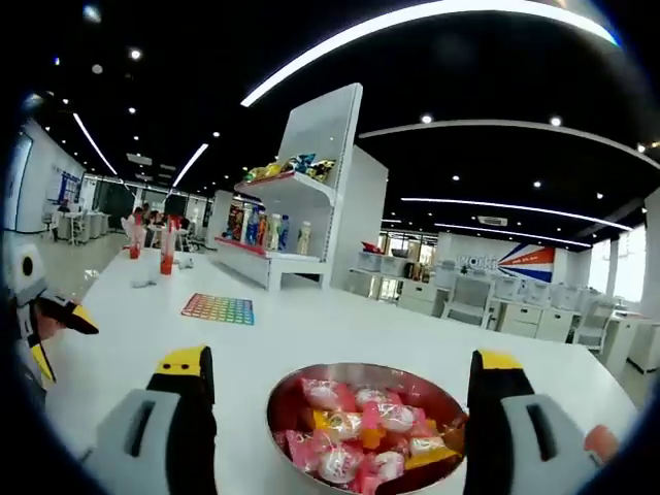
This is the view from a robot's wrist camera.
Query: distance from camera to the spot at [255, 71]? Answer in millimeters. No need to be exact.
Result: It's 1838 mm away.
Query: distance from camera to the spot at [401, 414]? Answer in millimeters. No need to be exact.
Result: It's 168 mm away.
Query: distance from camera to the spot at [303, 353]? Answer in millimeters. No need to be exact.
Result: It's 427 mm away.
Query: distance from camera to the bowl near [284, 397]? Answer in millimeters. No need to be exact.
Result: It's 176 mm away.
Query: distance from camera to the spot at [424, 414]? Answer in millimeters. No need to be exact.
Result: It's 172 mm away.
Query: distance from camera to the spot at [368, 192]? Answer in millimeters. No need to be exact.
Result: It's 3339 mm away.
